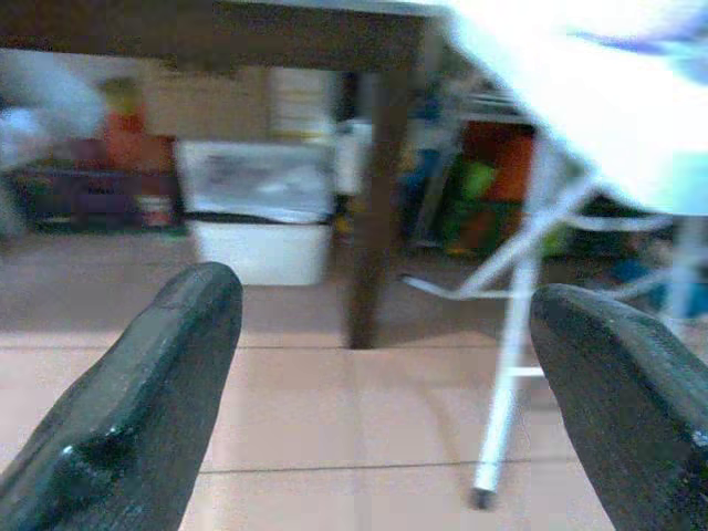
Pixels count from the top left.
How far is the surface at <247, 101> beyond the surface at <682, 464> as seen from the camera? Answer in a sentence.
Compared with the surface at <682, 464>, the surface at <247, 101> is farther from the lens by 40.0 in.

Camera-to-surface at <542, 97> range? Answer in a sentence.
The camera is separated from the surface at <542, 97> by 15.9 in.

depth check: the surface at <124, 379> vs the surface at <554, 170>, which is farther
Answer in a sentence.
Of the pair the surface at <124, 379> and the surface at <554, 170>, the one farther out is the surface at <554, 170>.

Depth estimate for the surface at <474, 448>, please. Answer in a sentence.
From the viewpoint of this photo, the surface at <474, 448> is 34.7 in away.

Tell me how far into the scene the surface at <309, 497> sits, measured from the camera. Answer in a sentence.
The surface at <309, 497> has a depth from the camera of 31.3 in.

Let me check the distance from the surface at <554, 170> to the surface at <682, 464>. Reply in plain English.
Straight-line distance, the surface at <554, 170> to the surface at <682, 464>: 30.9 in.

